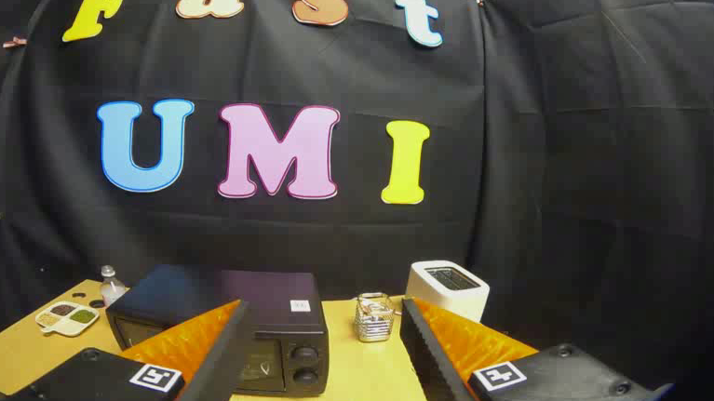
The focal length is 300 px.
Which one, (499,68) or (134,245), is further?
(499,68)

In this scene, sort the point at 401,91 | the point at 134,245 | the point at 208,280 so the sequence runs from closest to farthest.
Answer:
the point at 208,280, the point at 134,245, the point at 401,91

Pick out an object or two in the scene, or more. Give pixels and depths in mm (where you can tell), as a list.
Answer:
- wire holder (373, 317)
- divided dish (66, 317)
- black oven (271, 330): 355 mm
- bottle (111, 286): 431 mm
- white toaster (448, 287)

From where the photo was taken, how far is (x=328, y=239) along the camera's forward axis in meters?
0.933

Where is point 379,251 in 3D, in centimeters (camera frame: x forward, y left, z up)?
(99.4, -7.5, -19.4)

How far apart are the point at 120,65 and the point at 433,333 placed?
1.098 meters

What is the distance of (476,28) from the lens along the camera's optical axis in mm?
1050

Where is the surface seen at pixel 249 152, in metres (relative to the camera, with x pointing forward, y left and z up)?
(0.837, 0.313, 0.160)

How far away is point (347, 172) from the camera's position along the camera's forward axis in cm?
93.6

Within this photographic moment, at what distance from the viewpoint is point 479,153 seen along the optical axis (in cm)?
110.4

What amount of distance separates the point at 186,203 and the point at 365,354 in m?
0.669

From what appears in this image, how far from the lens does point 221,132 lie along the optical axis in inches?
31.72

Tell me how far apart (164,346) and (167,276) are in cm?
47.4

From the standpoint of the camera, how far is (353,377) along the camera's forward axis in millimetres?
473

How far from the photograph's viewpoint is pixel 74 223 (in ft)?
2.145

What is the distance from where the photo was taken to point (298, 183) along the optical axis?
2.925ft

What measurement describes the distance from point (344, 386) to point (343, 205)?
0.616 m

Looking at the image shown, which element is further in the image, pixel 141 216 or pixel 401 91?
pixel 401 91
